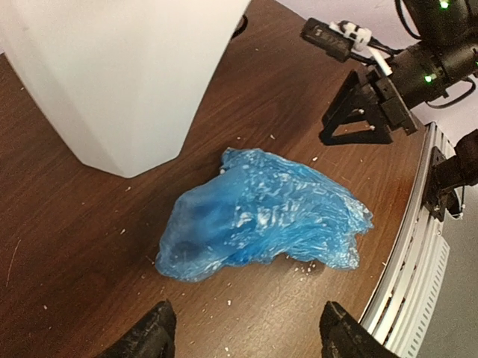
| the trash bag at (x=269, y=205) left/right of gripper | right |
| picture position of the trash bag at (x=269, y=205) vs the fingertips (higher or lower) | higher |
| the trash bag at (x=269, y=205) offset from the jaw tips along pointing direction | 11 cm |
